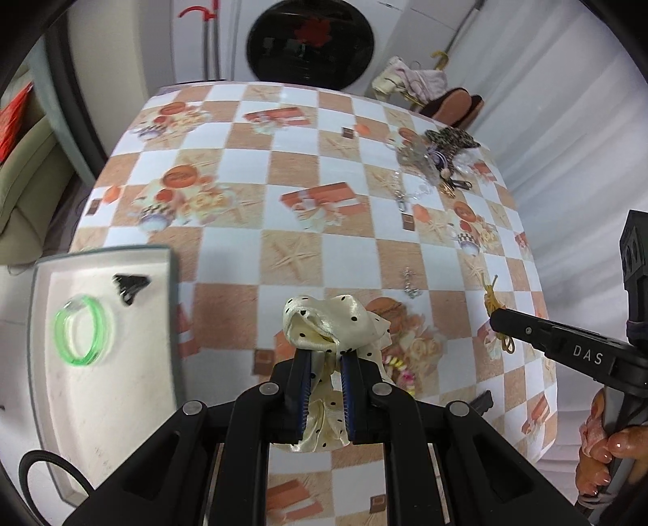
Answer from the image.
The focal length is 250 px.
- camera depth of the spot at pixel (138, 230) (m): 0.23
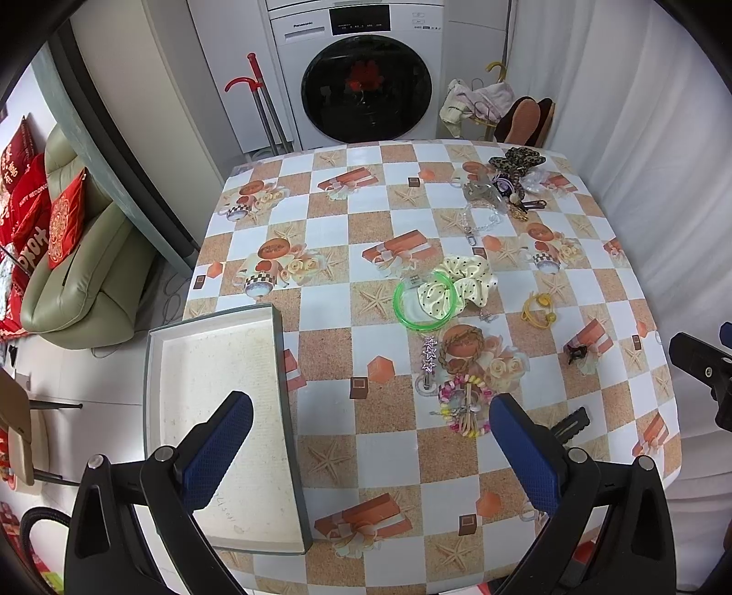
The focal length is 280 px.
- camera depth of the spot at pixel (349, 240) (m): 0.41
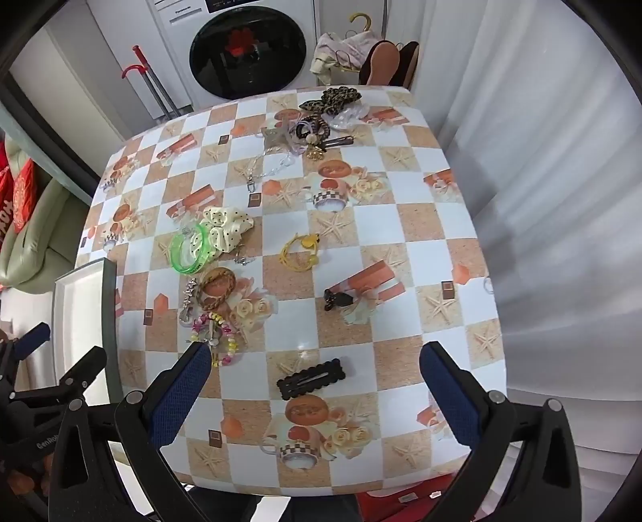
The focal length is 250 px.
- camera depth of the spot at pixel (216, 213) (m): 0.32
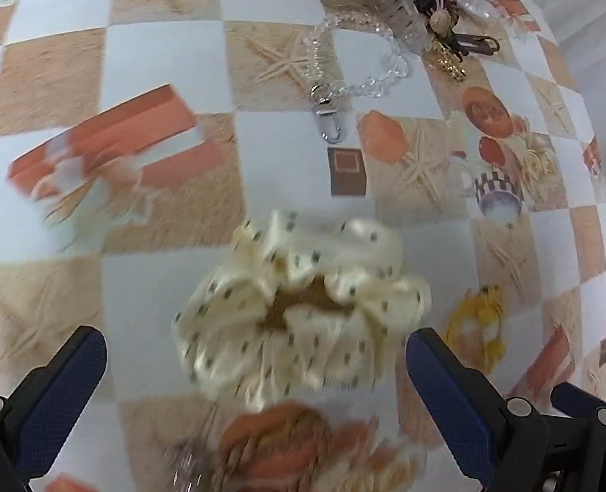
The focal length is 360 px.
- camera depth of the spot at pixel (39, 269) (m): 0.13
